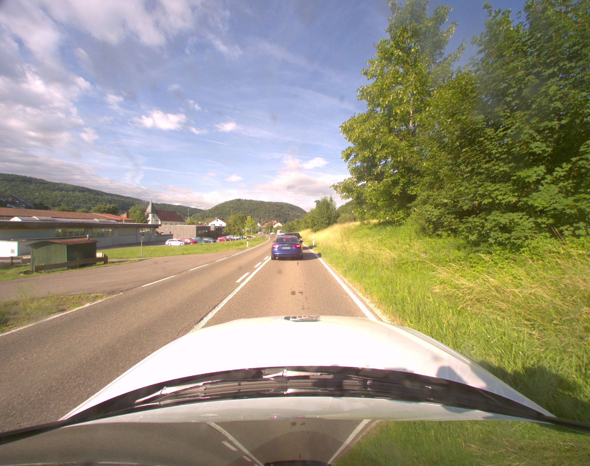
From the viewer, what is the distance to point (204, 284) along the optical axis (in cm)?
663

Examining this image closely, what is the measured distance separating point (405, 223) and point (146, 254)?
1149 inches

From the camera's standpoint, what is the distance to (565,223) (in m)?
6.15

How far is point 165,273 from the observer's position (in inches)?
347

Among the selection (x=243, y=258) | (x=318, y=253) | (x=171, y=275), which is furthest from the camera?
(x=318, y=253)

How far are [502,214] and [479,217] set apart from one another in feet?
1.74

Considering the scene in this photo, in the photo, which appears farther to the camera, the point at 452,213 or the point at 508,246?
the point at 452,213

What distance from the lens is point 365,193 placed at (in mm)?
15785

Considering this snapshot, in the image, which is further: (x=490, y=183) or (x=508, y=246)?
(x=490, y=183)

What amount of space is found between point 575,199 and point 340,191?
12674 mm

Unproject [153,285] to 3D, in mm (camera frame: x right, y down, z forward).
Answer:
(-4310, 1562, 6527)

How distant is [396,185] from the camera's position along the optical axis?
41.9 ft

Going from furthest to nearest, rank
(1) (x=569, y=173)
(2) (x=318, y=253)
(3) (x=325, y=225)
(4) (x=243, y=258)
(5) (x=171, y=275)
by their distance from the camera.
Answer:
(3) (x=325, y=225), (2) (x=318, y=253), (4) (x=243, y=258), (5) (x=171, y=275), (1) (x=569, y=173)

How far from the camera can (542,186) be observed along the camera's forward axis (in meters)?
6.22

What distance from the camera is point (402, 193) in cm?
1417

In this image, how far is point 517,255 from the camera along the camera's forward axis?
622 centimetres

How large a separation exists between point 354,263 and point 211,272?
222 inches

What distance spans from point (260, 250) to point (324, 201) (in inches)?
1126

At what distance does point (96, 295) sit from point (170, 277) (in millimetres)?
2062

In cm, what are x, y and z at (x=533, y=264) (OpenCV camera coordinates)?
(586, 80, 551)

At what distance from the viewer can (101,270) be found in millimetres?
11438

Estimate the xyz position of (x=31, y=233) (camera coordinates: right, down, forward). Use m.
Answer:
(-41.79, 0.30, 34.51)

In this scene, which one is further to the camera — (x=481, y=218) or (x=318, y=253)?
(x=318, y=253)
